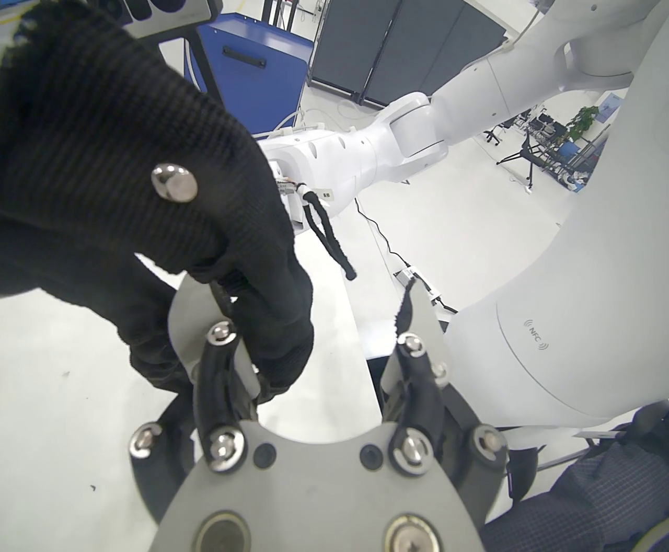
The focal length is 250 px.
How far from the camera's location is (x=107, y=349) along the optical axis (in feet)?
1.027

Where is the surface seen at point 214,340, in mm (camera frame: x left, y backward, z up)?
(35, -83, -20)

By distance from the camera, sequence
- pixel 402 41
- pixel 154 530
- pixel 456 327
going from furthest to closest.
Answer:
pixel 402 41, pixel 456 327, pixel 154 530

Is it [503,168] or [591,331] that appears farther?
[503,168]

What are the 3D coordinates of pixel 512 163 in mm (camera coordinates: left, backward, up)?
(-3491, -4340, 2116)

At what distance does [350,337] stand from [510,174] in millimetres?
5133

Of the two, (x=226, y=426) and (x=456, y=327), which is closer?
(x=226, y=426)

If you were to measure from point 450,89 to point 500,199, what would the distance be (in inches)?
143.77

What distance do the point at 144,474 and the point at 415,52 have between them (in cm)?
449.7

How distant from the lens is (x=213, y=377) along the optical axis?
2.87 inches

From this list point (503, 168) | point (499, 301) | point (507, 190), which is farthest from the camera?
point (503, 168)

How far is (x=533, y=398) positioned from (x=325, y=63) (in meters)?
4.213

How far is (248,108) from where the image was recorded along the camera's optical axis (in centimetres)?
89.1

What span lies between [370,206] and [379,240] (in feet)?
1.421

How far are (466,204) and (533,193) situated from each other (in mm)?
2144

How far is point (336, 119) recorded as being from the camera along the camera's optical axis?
10.043 feet

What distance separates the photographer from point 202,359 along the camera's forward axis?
0.078 metres

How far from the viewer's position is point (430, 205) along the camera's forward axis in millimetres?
2381

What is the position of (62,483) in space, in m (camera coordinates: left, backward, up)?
(0.262, -0.221, -0.207)

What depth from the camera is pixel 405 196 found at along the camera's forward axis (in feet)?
7.695

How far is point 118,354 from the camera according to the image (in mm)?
314

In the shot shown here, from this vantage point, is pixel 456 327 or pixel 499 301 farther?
pixel 456 327

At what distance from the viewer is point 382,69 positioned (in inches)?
129.34
